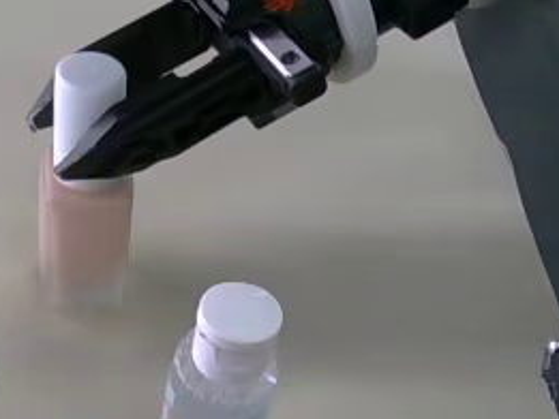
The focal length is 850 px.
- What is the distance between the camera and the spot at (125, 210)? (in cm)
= 31.4
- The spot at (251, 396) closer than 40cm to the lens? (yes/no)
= yes
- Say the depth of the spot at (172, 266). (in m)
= 0.375
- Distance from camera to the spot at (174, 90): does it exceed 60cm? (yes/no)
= no
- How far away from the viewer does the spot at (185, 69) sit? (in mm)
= 412
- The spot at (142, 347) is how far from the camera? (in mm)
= 340
